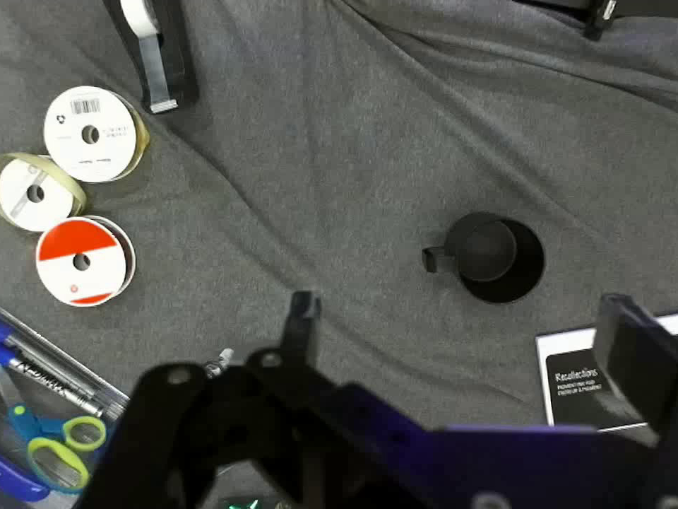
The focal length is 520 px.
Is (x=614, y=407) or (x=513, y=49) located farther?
(x=614, y=407)

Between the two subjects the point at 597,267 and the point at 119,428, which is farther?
the point at 597,267

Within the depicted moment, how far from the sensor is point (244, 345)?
619 millimetres

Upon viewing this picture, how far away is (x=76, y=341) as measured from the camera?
630 millimetres

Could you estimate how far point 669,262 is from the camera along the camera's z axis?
1.848 ft

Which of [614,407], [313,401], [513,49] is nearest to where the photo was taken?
[313,401]

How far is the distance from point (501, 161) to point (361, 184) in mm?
154

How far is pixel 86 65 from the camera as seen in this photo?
1.883 ft

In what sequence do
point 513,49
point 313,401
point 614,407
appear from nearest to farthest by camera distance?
point 313,401 → point 513,49 → point 614,407

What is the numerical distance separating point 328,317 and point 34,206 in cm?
34.2

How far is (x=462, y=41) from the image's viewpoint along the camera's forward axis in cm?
53.5

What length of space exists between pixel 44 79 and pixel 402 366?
1.672 feet

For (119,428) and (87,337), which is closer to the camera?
(119,428)

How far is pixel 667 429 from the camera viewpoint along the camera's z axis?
8.5 cm

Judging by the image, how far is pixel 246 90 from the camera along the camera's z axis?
56.7 cm

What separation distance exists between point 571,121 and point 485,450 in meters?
0.54

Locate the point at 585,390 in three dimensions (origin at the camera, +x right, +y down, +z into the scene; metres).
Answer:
(0.287, 0.159, 0.590)

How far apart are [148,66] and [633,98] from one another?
19.62 inches

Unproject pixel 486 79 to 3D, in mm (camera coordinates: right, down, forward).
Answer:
(157, -186, 544)

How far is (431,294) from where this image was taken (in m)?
0.59

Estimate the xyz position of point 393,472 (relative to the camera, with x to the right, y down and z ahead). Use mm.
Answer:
(8, 33, 77)

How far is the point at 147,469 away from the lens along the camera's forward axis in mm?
85

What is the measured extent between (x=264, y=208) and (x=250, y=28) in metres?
0.19
